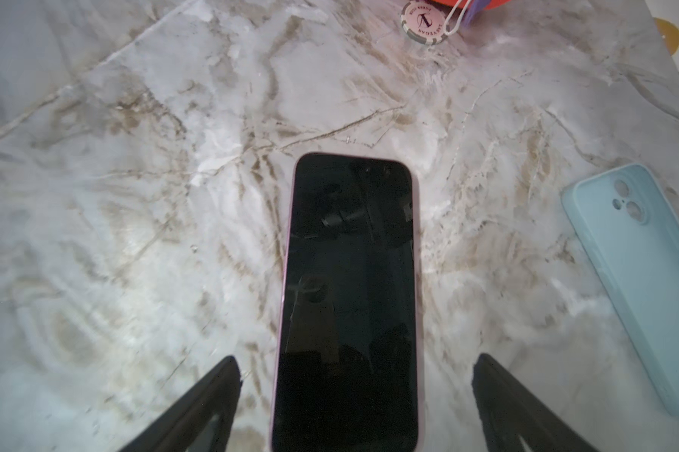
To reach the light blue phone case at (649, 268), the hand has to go right.
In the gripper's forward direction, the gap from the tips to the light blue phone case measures 8.3 cm.
